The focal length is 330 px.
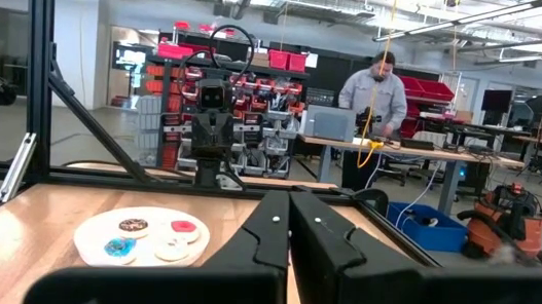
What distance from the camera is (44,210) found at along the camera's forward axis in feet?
1.851

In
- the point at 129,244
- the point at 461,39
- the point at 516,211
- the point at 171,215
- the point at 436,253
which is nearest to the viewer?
the point at 129,244

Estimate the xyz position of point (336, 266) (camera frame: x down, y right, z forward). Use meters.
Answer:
(0.021, 0.012, 0.062)

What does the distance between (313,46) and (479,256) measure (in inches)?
139.94

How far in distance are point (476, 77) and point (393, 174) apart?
2361 millimetres

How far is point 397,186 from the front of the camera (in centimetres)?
370.6

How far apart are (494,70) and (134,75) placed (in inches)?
211.54

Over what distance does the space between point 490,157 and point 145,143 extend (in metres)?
2.738

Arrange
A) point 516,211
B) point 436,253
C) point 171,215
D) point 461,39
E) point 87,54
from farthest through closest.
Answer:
point 461,39
point 87,54
point 436,253
point 516,211
point 171,215

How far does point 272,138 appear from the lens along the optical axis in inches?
86.63

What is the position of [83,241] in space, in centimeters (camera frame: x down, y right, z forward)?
(12.7, -26.5, 45.8)

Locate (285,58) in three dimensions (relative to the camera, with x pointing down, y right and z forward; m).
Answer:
(-0.640, 0.095, 2.238)

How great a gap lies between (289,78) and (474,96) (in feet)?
13.478

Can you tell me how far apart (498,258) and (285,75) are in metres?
1.800

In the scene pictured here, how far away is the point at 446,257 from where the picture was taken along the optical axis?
7.666 ft

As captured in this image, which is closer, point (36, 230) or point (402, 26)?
point (36, 230)

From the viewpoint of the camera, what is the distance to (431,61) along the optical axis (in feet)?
16.652

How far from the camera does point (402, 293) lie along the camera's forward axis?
41mm

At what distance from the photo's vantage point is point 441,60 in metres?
5.088

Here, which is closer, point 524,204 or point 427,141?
point 524,204

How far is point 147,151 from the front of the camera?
2.539 m

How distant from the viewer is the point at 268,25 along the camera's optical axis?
482.6cm

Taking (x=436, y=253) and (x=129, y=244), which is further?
(x=436, y=253)
